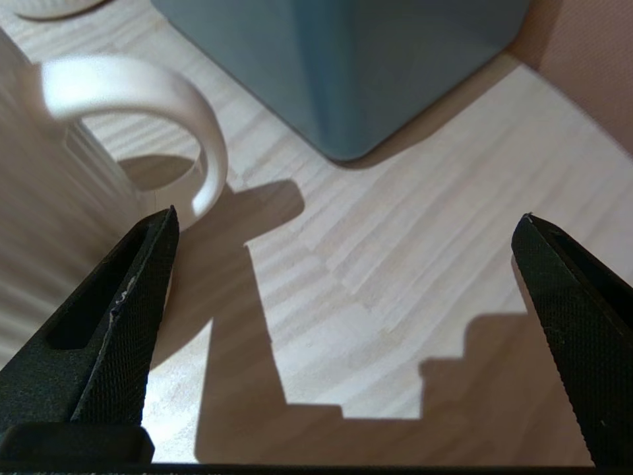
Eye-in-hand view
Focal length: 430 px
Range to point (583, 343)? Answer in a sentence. The distance between the lens and point (583, 343) is 8.4 centimeters.
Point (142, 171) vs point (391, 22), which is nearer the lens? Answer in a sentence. Point (142, 171) and point (391, 22) differ in depth, and the closer of them is point (391, 22).
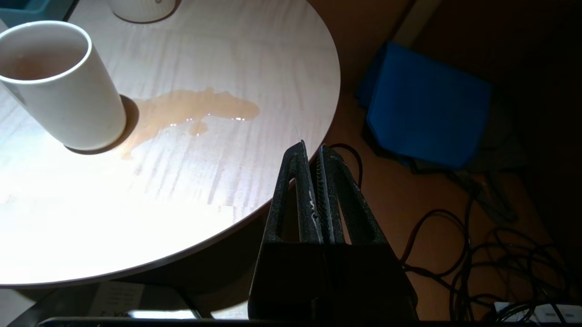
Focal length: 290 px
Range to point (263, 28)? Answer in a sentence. The distance between the lens and point (263, 28) is 44.4 centimeters.
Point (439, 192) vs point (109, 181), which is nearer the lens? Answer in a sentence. Point (439, 192) and point (109, 181) differ in depth, and the closer of them is point (109, 181).
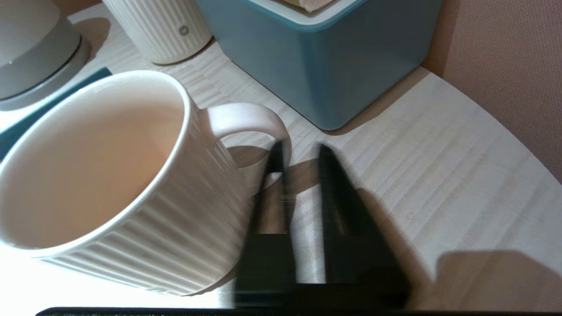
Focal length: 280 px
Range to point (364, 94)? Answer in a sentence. The distance between the lens and point (364, 94) is 19.1 centimeters.
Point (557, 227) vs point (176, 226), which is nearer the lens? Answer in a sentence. Point (557, 227) and point (176, 226) differ in depth, and the closer of them is point (176, 226).
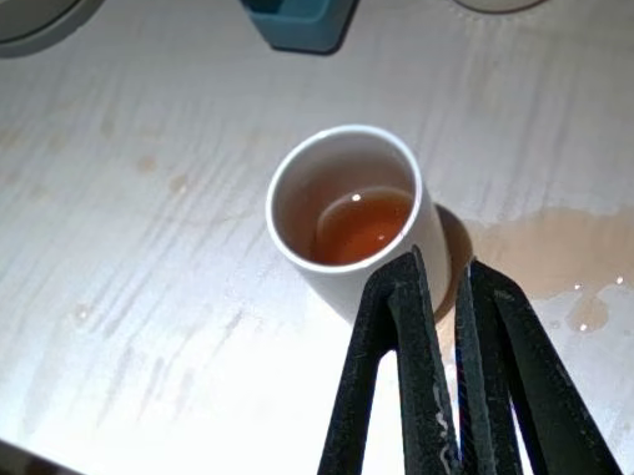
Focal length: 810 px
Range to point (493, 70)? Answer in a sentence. The distance between the lens and point (493, 70) is 49.3 centimeters.
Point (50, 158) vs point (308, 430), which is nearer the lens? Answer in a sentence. Point (50, 158) and point (308, 430) differ in depth, and the closer of them is point (308, 430).
